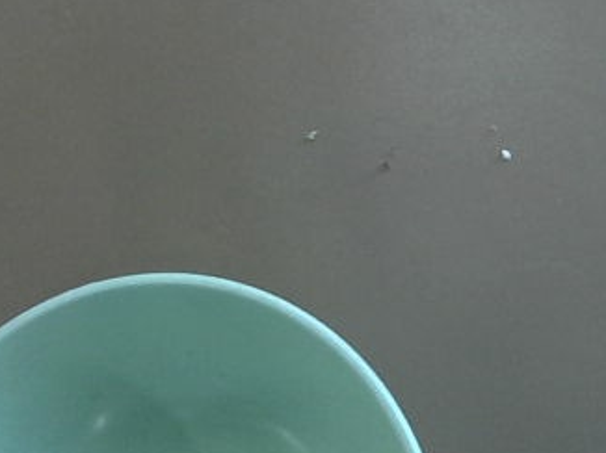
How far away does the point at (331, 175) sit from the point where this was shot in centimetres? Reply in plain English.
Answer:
Seen from the camera, the point at (331, 175) lies at a depth of 26.6cm.
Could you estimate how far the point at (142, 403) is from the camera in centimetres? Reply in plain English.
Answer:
The range from the camera to the point at (142, 403) is 23.5cm.
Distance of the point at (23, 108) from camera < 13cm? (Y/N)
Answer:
N.
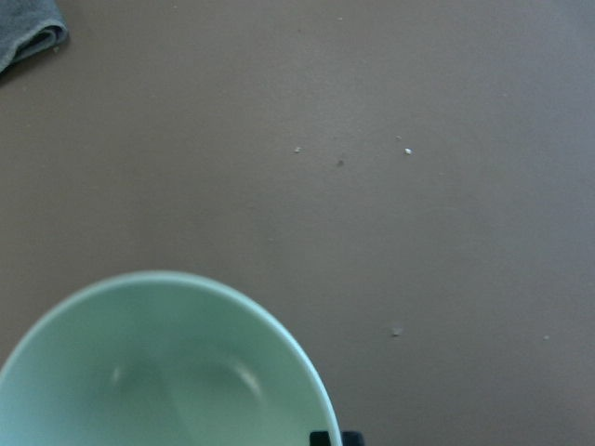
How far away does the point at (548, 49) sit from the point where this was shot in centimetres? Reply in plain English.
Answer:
Seen from the camera, the point at (548, 49) lies at a depth of 24.1cm.
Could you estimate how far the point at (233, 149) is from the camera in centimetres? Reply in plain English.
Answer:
The range from the camera to the point at (233, 149) is 25.0cm.
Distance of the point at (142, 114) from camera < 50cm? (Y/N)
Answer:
Y.
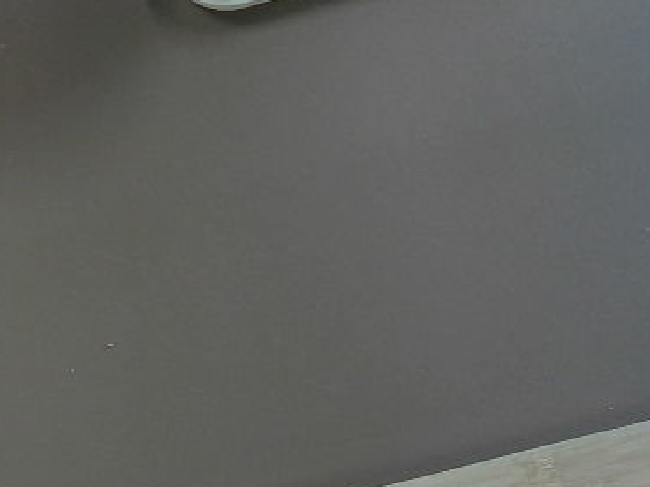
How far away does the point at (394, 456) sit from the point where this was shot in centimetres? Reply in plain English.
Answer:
Seen from the camera, the point at (394, 456) lies at a depth of 40.5cm.
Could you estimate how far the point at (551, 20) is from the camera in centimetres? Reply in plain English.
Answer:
The range from the camera to the point at (551, 20) is 46.6cm.
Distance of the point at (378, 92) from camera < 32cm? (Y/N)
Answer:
N.
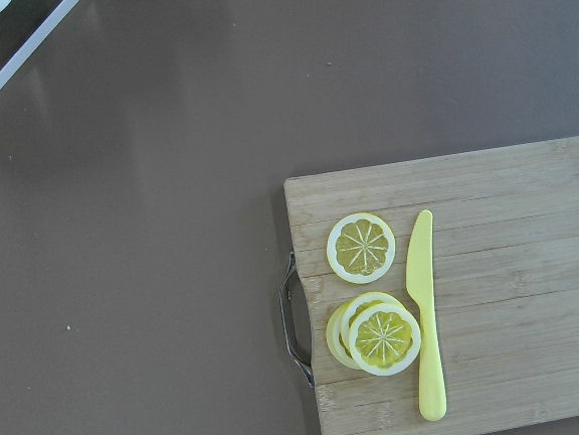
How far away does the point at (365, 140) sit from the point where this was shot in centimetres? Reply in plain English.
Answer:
Seen from the camera, the point at (365, 140) lies at a depth of 41.3cm.
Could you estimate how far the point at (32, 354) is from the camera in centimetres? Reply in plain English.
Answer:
The range from the camera to the point at (32, 354) is 39.1cm.
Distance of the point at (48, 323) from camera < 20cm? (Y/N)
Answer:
N.
